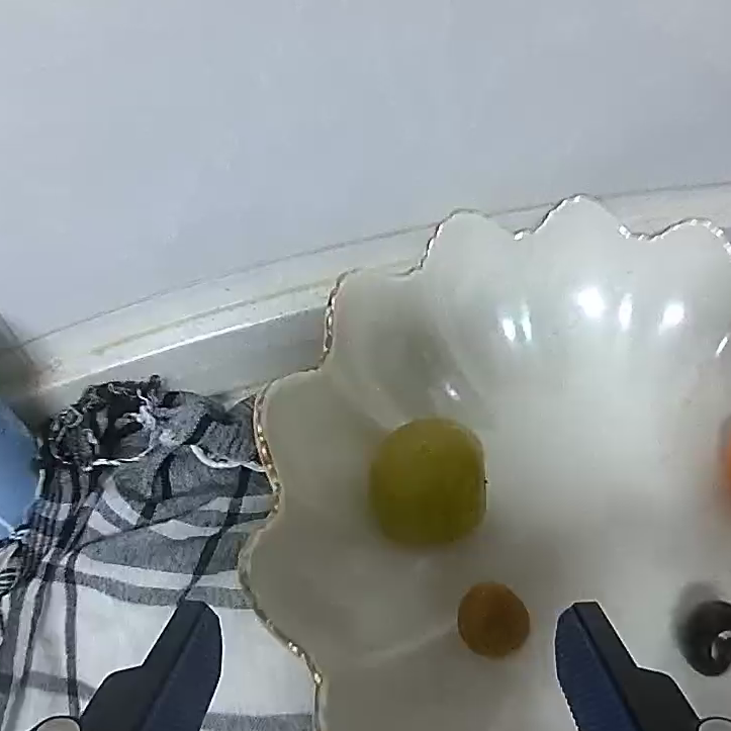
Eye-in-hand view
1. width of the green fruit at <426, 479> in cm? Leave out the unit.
4.4
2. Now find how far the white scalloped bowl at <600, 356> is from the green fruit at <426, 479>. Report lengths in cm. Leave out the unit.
12.2
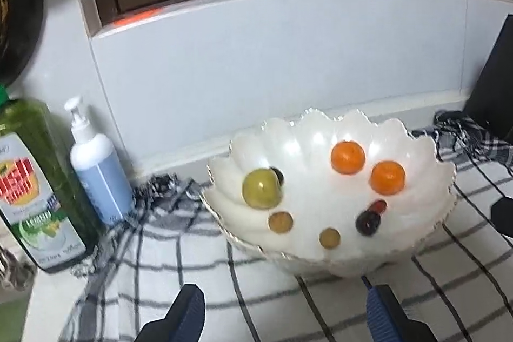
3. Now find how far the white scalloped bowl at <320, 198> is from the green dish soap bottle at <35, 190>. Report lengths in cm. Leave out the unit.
35.0
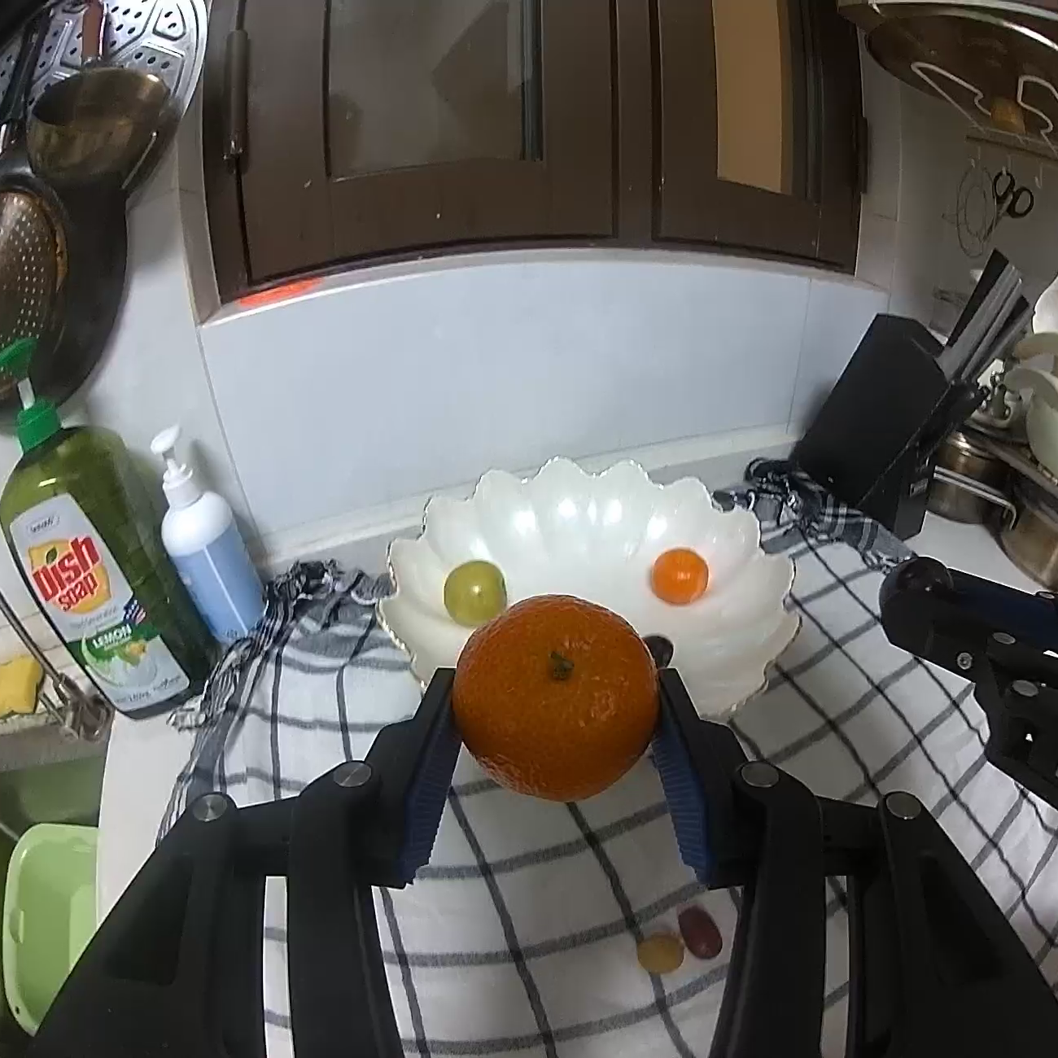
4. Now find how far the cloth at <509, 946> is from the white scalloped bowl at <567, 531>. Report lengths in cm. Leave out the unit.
33.1
